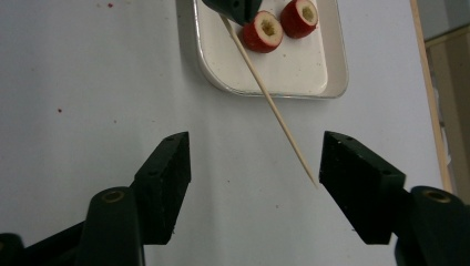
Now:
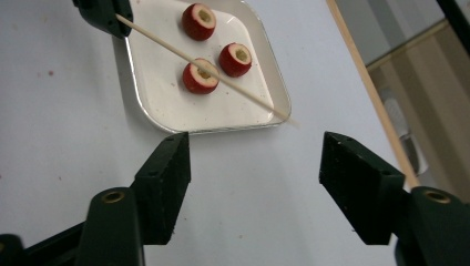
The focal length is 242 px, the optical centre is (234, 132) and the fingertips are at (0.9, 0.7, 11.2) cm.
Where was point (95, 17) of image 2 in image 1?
out of view
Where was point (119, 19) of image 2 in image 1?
out of view
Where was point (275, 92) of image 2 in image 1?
[332, 62]
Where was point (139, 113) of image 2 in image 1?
[195, 63]
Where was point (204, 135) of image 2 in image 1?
[257, 98]
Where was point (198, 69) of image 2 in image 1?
[262, 23]
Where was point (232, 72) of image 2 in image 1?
[293, 32]
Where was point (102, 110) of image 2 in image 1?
[158, 55]
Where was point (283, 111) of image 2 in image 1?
[337, 85]
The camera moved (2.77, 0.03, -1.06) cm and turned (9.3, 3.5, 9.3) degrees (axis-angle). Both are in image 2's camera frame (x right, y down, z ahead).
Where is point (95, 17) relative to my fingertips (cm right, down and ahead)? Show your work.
Same point in image 1: out of view, so can't triangulate
Estimated depth ≈ 12.8 cm
Right of the camera = (x − centre x) × depth / focal length = (95 − 234) × 12.8 / 242 = -7.4 cm
Down from the camera = (y − centre y) × depth / focal length = (17 − 132) × 12.8 / 242 = -6.1 cm
From the fingertips = (right, down, depth) − fingertips = (-7.4, -6.1, 12.8) − (0.9, 0.7, 11.2) = (-8.3, -6.8, 1.6) cm
Is that point where the fingertips would close? no
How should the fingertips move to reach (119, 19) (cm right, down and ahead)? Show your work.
Same point in image 1: out of view, so can't triangulate
Estimated depth ≈ 13.4 cm
Right of the camera = (x − centre x) × depth / focal length = (119 − 234) × 13.4 / 242 = -6.4 cm
Down from the camera = (y − centre y) × depth / focal length = (19 − 132) × 13.4 / 242 = -6.3 cm
From the fingertips = (right, down, depth) − fingertips = (-6.4, -6.3, 13.4) − (0.9, 0.7, 11.2) = (-7.3, -7.0, 2.2) cm
Is that point where the fingertips would close? no
